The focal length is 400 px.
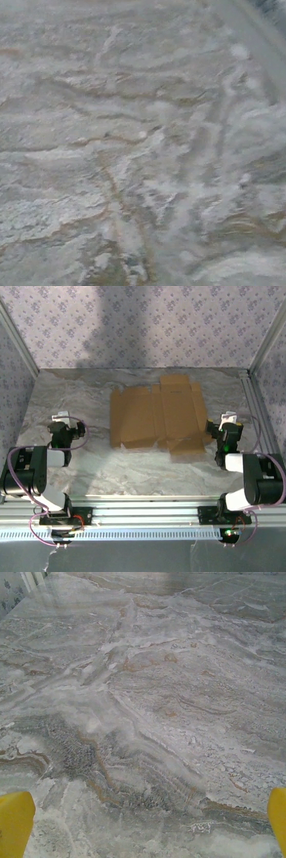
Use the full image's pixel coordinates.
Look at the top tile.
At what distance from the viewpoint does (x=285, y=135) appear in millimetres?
263

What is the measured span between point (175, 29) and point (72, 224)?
200 millimetres

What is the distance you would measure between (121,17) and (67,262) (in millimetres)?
221

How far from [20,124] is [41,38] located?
0.092m

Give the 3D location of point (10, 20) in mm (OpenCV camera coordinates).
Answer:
(-105, -98, 306)

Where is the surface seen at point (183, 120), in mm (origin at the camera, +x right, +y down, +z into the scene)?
(25, -14, 258)

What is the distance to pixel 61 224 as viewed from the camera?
7.59 inches

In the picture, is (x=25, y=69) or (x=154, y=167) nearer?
(x=154, y=167)

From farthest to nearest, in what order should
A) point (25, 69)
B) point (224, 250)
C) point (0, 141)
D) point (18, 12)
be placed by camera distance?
point (18, 12)
point (25, 69)
point (0, 141)
point (224, 250)

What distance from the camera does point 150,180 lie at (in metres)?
0.221

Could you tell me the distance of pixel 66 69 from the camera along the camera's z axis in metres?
0.275

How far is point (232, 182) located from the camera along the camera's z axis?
0.755 feet

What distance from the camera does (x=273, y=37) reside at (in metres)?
0.366

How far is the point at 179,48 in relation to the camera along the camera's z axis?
1.027 feet

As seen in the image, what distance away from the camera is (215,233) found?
0.206 meters

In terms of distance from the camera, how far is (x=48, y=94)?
255 millimetres

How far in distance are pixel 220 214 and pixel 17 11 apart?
0.741ft

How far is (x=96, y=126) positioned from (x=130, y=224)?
7.0cm

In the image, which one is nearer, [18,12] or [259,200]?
[259,200]

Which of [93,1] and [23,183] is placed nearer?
[23,183]

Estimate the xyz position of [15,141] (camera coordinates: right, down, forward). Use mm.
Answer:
(-73, -1, 223)

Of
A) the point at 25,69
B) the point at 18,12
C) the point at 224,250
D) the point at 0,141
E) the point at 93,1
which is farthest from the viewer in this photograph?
the point at 93,1

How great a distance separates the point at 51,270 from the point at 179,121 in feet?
0.408
